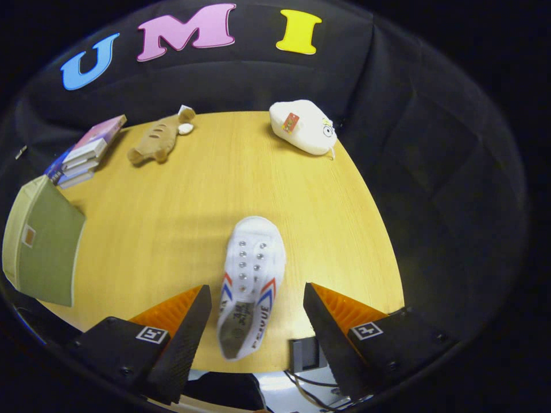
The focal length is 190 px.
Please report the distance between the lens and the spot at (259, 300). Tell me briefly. Around 20 cm.
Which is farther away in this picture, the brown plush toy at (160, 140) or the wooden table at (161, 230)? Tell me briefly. The farther one is the brown plush toy.
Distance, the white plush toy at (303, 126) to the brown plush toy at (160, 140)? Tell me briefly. About 35 cm.
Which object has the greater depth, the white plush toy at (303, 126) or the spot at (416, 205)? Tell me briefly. Looks like the spot at (416, 205).
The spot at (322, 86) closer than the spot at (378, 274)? no
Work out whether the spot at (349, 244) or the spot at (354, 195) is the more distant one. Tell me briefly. The spot at (354, 195) is farther.
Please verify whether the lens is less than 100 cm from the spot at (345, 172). yes
